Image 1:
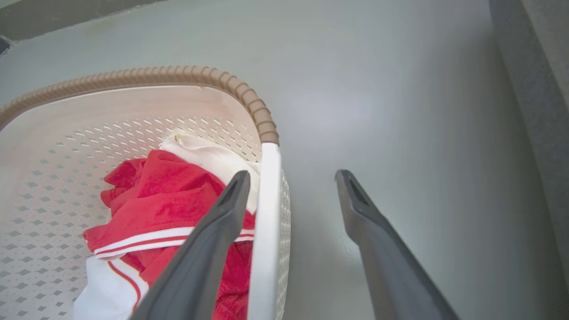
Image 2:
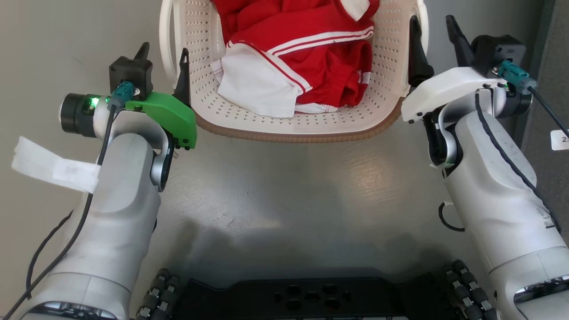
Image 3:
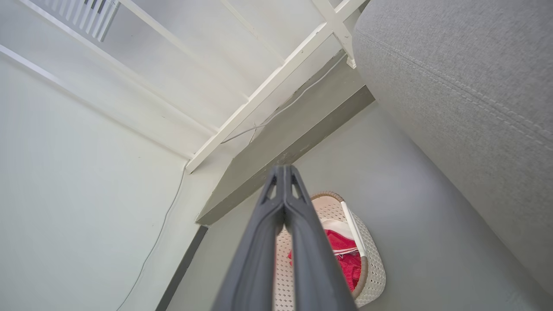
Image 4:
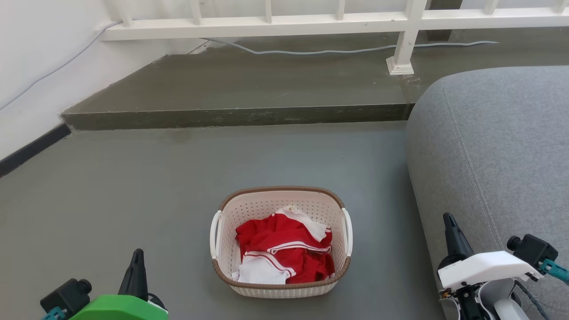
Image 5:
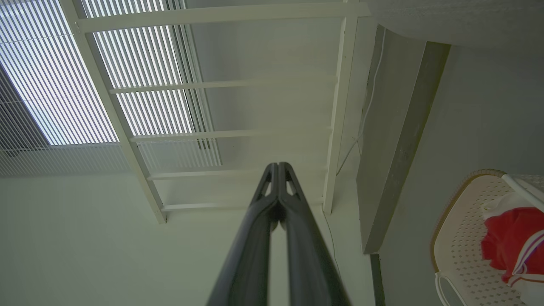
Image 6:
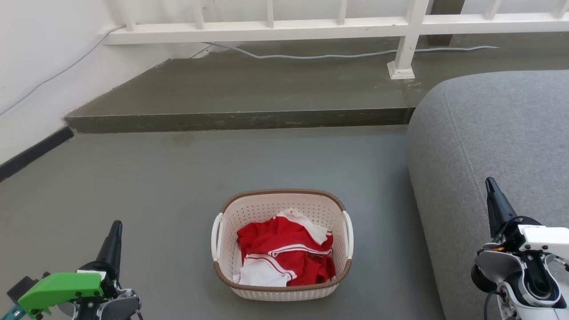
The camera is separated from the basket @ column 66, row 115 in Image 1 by 18.9 cm.
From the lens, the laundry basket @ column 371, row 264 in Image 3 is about 34.7 cm away.
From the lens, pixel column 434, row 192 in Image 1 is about 20.4 cm away.
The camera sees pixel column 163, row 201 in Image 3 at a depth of 94.2 cm.
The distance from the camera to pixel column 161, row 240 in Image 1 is 18.0 cm.
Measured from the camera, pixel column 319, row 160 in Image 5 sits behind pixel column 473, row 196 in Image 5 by 74.1 cm.
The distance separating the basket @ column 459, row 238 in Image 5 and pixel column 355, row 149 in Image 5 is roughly 67.0 cm.
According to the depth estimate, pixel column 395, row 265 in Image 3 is 40.9 cm from the camera.
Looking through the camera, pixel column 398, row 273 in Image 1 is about 6.0 cm away.
